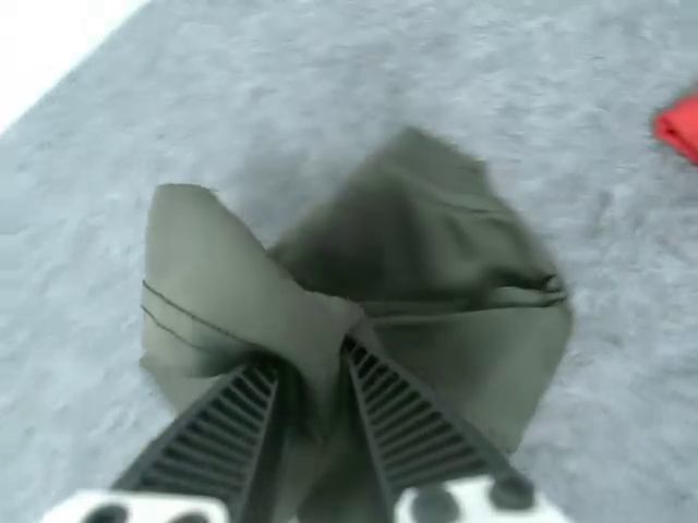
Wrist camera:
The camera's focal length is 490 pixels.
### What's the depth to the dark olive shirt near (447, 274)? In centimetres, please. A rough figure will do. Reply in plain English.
From the viewpoint of this photo, the dark olive shirt near (447, 274) is 20 centimetres away.

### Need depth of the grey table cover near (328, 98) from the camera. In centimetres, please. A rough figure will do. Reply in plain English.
The grey table cover near (328, 98) lies at roughly 26 centimetres from the camera.

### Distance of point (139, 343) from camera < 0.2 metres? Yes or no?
No

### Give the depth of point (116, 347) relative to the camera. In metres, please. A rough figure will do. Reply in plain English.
Point (116, 347) is at a depth of 0.24 metres.

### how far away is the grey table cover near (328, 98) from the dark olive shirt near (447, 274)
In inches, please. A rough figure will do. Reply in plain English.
The real-world distance between the dark olive shirt near (447, 274) and the grey table cover near (328, 98) is approximately 5 inches.

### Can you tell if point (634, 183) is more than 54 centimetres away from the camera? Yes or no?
No

